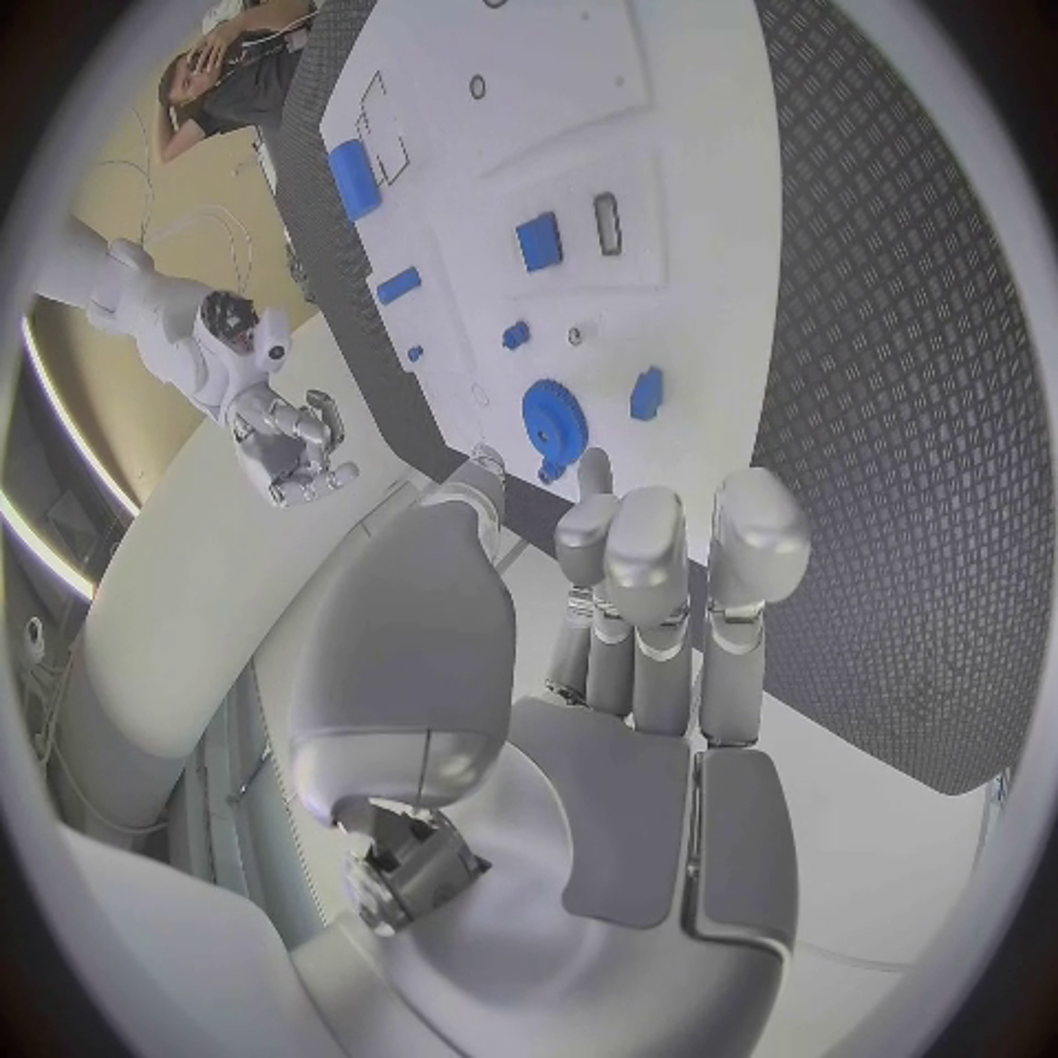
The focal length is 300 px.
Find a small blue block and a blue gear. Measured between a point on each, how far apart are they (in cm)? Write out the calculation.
Small blue block: at (541, 247), depth ~ 12.2 cm
Blue gear: at (556, 424), depth ~ 21.3 cm
Offset in the image plane ~ 5.0 cm
Depth offset = 21.3 - 12.2 = 9.1 cm
Straight-line distance = sqrt(offset in the image plane**2 + depth offset**2) = sqrt(5.0**2 + 9.1**2) = 10.4 cm
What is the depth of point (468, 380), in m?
0.28
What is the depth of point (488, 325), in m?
0.21
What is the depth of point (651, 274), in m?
0.11
